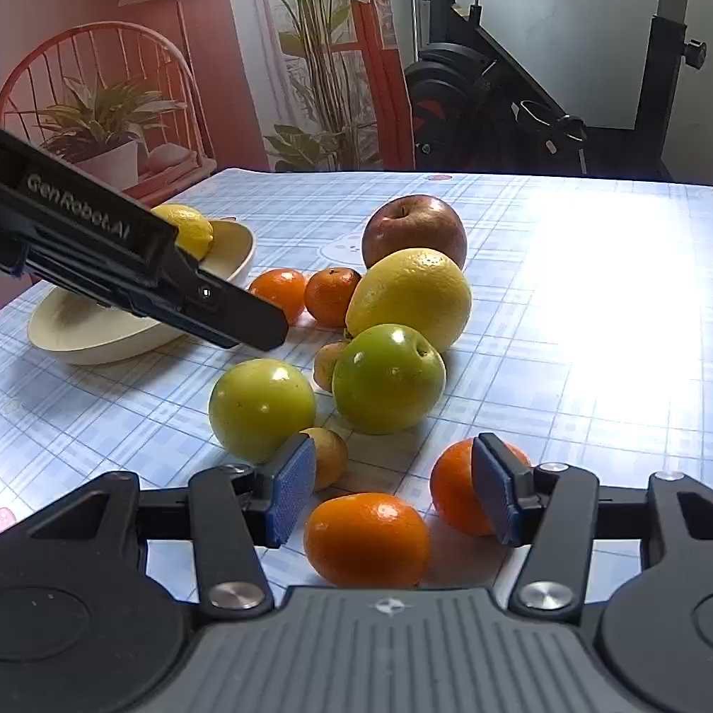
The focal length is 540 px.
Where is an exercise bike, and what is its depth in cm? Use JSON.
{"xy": [482, 113], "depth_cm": 118.7}
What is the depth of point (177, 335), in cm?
32.6
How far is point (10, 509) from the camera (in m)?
0.22
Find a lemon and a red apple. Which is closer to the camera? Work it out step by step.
Lemon: at (419, 289), depth ≈ 25.3 cm
Red apple: at (407, 222), depth ≈ 30.1 cm
Comparison: 25.3 < 30.1
Closer: lemon
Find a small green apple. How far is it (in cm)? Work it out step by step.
Location: (387, 378)
Edges: (346, 419), (426, 339)
Apparent size = √((426 − 346)² + (419 − 339)²) = 113 px
Actual size ≈ 4.9 cm
Depth = focal length × actual size / apparent size = 540 × 4.9 / 113 = 23.4 cm
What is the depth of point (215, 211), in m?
0.57
